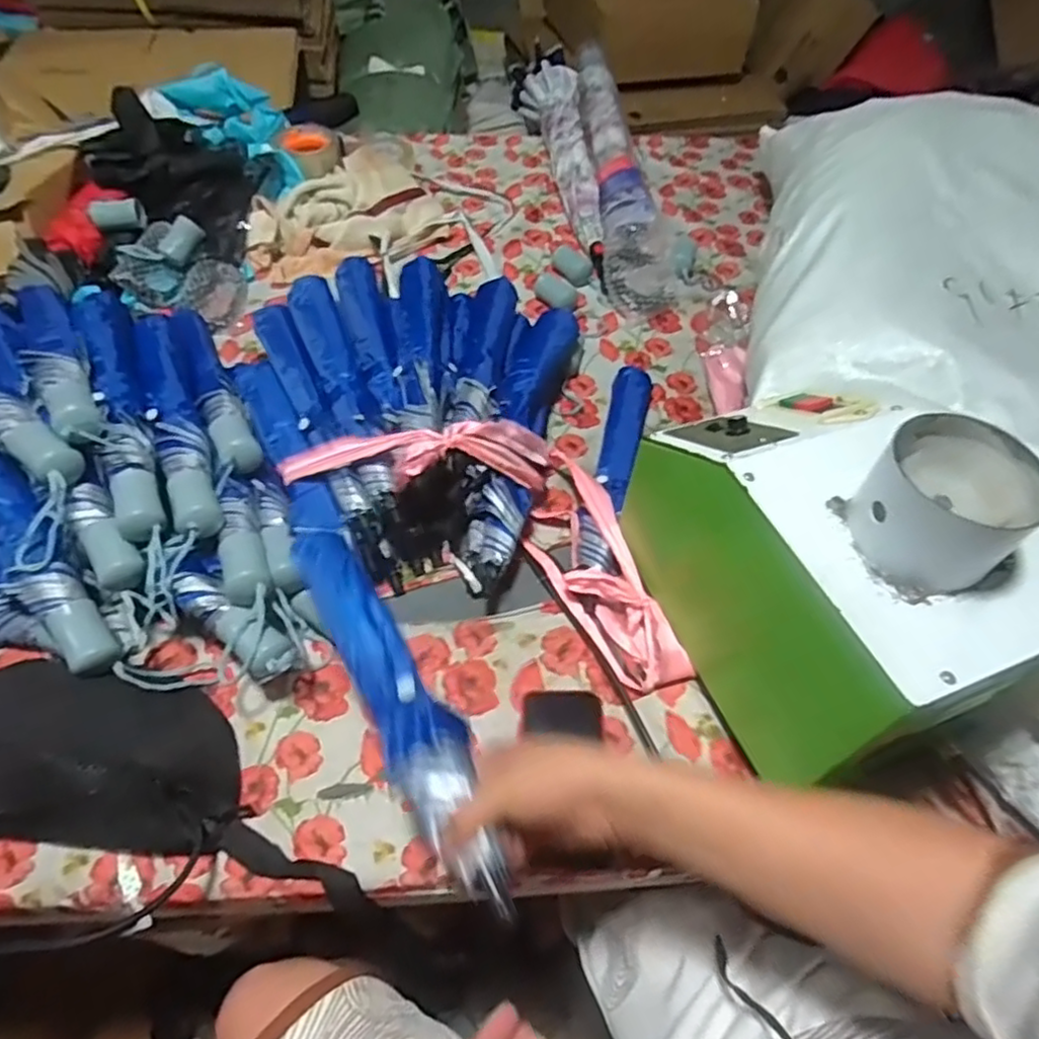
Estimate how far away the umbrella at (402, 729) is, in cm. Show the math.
Opposite edges: (313, 481), (503, 920)
Physical span ≈ 35.3 cm
Span in the image = √((503 - 313)² + (920 - 481)²) = 478 px
Focal length ≈ 670 px
Depth = focal length · physical span / span in the image = 670 · 35.3 / 478 = 49.5 cm
